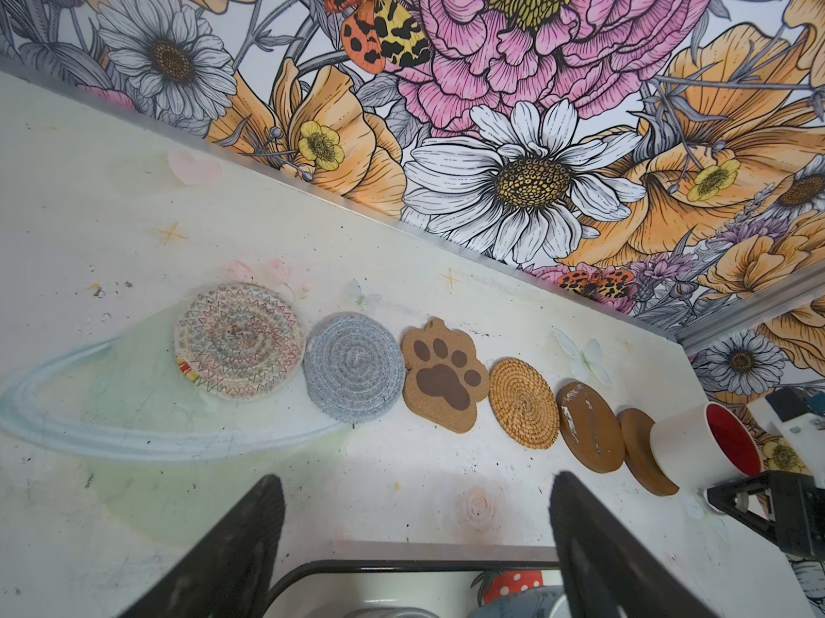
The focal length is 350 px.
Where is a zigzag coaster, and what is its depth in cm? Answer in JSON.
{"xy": [240, 342], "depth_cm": 30.9}
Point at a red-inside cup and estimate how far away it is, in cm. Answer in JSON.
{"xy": [697, 445], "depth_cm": 41.0}
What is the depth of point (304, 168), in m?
0.48
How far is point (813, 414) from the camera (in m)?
0.35
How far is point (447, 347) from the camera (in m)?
0.42
